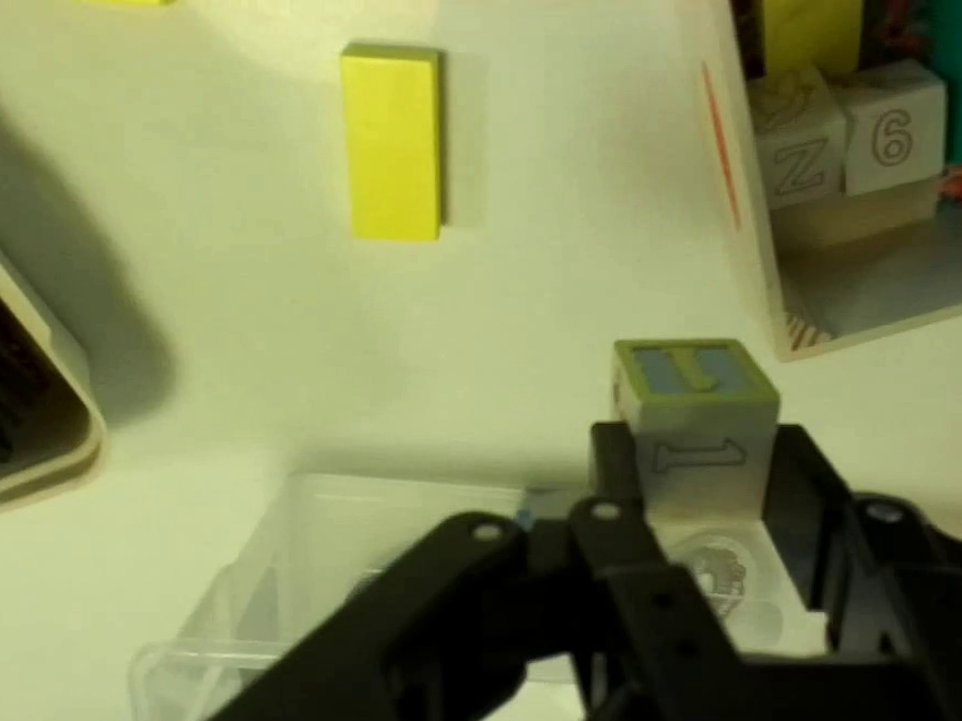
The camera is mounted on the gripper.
Measured against the yellow block at pixel (392, 148), the white block at pixel (702, 436) falls to the right in the image.
Left/right direction to push the small wooden box at pixel (755, 251) to the yellow block at pixel (392, 148): left.
toward the small wooden box at pixel (755, 251), the camera-relative depth direction for the white block at pixel (702, 436): farther
In image terms, the vertical direction the small wooden box at pixel (755, 251) must move to reach the white block at pixel (702, 436) is down.
toward the white block at pixel (702, 436), the camera-relative depth direction for the yellow block at pixel (392, 148): closer
Vertical direction in the photo, the white block at pixel (702, 436) to the yellow block at pixel (392, 148): up.
